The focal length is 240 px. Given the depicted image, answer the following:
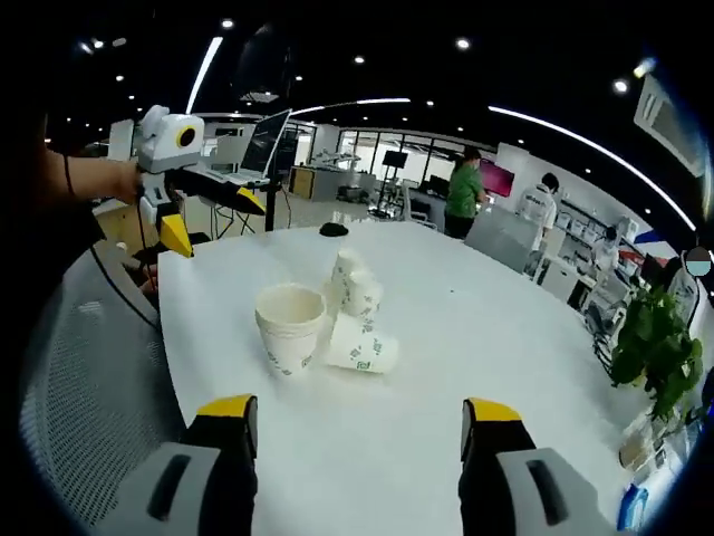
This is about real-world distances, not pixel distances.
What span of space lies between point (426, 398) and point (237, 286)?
372mm

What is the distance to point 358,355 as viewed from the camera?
0.273 meters

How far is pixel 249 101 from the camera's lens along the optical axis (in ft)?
12.936

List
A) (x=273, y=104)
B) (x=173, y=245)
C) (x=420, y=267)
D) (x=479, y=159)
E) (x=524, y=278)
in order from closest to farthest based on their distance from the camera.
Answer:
(x=173, y=245)
(x=420, y=267)
(x=524, y=278)
(x=479, y=159)
(x=273, y=104)

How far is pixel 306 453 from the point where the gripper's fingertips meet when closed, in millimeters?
137

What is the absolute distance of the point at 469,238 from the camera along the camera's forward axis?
1503 mm

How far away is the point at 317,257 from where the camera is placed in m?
0.585

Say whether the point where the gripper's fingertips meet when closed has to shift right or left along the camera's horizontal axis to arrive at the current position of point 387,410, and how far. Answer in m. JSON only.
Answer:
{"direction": "right", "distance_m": 0.025}

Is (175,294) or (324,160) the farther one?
(324,160)

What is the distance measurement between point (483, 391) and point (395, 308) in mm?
226

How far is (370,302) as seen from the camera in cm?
34.4

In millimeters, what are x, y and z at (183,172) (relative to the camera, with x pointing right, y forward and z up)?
(-210, 203, 138)

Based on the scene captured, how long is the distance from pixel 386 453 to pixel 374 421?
0.043 metres

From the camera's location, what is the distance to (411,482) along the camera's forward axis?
0.171m

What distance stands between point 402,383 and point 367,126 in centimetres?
569.6

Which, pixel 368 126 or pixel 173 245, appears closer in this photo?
pixel 173 245

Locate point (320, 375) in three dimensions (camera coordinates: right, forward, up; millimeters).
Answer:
(-45, 279, -112)

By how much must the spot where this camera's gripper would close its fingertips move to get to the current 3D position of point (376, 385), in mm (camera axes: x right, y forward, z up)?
(14, 154, -72)

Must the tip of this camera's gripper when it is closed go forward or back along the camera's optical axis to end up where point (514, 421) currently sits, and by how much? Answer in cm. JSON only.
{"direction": "back", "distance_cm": 5.8}

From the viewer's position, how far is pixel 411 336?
1.254 feet

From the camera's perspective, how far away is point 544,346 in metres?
0.430

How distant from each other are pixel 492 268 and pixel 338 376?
838mm

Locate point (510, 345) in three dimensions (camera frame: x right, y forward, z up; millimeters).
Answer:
(324, 412, -126)

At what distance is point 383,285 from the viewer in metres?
0.519

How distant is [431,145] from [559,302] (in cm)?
471.1

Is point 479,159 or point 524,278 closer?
point 524,278

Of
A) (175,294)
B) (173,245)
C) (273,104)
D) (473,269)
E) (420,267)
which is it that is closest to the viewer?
(173,245)
